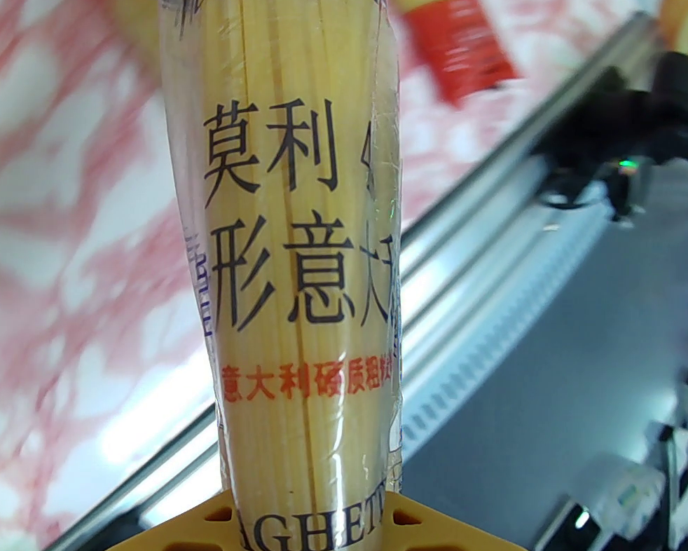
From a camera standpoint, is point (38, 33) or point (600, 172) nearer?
point (38, 33)

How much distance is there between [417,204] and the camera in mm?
318

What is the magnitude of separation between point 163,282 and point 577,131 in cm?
37.1

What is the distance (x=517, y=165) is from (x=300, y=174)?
0.348 meters

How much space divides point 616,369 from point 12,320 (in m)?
0.562

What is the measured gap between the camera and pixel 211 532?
0.070 metres

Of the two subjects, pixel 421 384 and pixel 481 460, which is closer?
pixel 421 384

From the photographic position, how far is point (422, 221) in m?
0.323

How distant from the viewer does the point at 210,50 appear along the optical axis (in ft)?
0.185

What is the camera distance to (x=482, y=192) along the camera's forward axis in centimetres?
34.6

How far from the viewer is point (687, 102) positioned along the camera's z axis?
0.266 m

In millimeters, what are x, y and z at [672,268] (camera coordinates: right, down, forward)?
(451, -11, 522)

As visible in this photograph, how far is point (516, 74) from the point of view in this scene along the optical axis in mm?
331

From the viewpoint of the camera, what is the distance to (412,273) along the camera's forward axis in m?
0.324

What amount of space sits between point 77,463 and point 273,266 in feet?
0.855

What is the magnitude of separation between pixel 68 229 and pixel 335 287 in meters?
0.225

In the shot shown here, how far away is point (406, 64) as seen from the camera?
305 millimetres

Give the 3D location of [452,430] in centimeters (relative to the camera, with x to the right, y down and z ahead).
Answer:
(8.6, 12.1, 35.3)

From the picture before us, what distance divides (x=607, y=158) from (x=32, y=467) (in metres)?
0.521

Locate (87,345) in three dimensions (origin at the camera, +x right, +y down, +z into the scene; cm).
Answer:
(-14.2, 3.9, 23.3)

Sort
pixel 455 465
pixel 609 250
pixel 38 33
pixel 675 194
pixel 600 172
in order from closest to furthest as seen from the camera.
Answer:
pixel 38 33
pixel 455 465
pixel 600 172
pixel 609 250
pixel 675 194

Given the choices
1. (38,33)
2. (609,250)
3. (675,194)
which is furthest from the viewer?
(675,194)

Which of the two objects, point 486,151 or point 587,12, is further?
point 587,12
